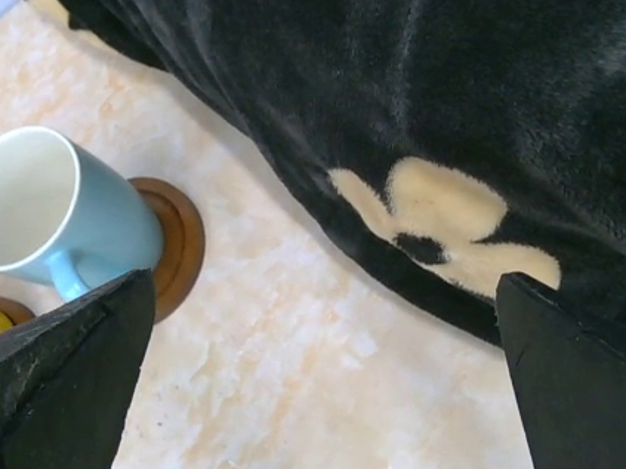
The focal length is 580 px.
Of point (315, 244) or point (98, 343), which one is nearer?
point (98, 343)

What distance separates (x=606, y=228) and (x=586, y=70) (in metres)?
0.049

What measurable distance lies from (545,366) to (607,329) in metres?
0.019

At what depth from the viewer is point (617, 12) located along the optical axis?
0.408ft

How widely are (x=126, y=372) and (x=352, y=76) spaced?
0.107 meters

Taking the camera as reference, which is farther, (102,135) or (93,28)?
(102,135)

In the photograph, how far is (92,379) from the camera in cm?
11.6

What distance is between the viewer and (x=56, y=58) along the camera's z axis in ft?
1.636

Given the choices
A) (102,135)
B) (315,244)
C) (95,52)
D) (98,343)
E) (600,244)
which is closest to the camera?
(98,343)

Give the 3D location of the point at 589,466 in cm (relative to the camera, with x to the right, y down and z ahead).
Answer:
(4.7, 4.0, 9.8)

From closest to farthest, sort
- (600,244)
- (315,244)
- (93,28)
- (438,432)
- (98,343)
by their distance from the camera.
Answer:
(98,343) < (600,244) < (438,432) < (315,244) < (93,28)

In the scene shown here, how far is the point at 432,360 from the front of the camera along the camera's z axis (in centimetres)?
32.8

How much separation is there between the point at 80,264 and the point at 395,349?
0.180 m

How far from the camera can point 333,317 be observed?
1.160 feet

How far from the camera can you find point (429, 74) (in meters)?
0.157

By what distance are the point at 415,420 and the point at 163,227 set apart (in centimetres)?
20.7

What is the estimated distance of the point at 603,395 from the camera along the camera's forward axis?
9.2 centimetres

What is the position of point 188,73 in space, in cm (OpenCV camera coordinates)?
(-6.8, -8.9, 31.9)

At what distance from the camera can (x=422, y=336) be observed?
1.094 feet

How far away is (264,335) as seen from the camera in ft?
1.196

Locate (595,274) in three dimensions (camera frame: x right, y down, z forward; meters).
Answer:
(0.101, 0.014, 0.202)

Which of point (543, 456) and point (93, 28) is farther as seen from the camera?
point (93, 28)
